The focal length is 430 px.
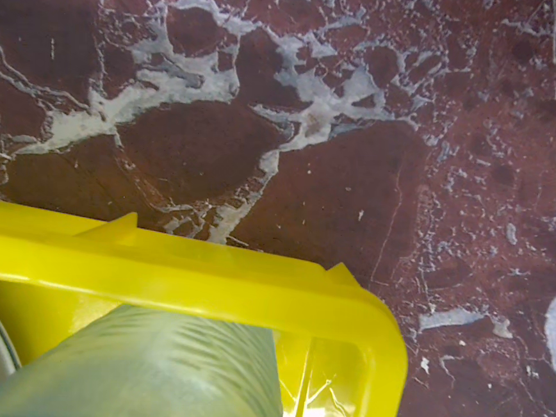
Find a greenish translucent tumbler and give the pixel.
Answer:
(145, 387)

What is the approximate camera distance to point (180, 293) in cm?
11.9

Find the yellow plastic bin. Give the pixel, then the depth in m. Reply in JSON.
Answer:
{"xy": [78, 254], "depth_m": 0.119}

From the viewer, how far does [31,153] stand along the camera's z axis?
0.702 ft

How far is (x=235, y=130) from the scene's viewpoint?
21.1 cm

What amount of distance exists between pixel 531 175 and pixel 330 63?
109 millimetres

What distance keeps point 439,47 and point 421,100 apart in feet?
0.076

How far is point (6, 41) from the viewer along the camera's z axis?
0.683ft

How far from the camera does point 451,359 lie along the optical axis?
0.222 meters

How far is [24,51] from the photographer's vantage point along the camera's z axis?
20.8cm

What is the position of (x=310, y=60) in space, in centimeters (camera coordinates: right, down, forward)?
(1.5, -6.3, 20.6)

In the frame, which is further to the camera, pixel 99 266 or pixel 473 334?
pixel 473 334

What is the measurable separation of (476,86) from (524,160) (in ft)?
0.134

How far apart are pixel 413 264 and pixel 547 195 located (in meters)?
0.072

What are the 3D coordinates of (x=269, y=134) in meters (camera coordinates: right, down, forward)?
(-0.004, -0.033, 0.211)

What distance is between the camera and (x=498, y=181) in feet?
0.693

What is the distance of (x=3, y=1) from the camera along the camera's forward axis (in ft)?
0.676

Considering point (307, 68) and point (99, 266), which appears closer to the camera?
point (99, 266)

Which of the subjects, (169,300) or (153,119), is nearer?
(169,300)
